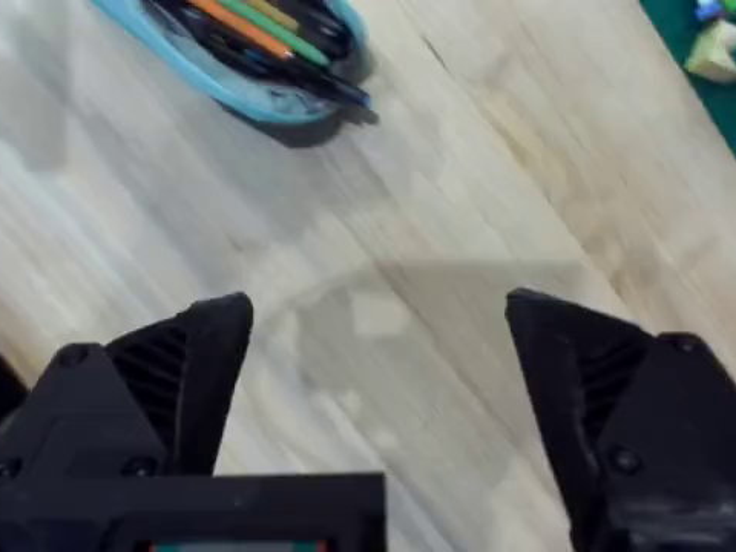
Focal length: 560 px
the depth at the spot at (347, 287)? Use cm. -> 43.4
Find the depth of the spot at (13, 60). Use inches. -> 16.6
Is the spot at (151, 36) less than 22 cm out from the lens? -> Nope.
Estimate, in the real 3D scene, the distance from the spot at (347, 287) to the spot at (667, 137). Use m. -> 0.271
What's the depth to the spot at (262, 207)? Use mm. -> 430
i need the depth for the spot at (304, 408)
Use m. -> 0.441
